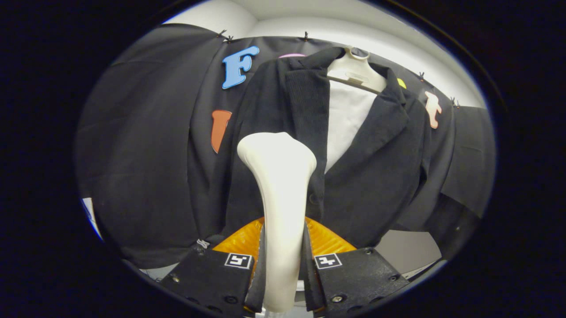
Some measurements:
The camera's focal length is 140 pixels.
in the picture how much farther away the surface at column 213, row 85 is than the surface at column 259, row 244 0.611 meters
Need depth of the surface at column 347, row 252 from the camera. 0.063 meters
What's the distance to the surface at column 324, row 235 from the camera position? 0.097 meters
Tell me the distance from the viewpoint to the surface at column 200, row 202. 0.832 meters
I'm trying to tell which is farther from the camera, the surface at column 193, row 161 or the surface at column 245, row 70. The surface at column 193, row 161
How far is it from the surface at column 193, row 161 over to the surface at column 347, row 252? 0.987 meters
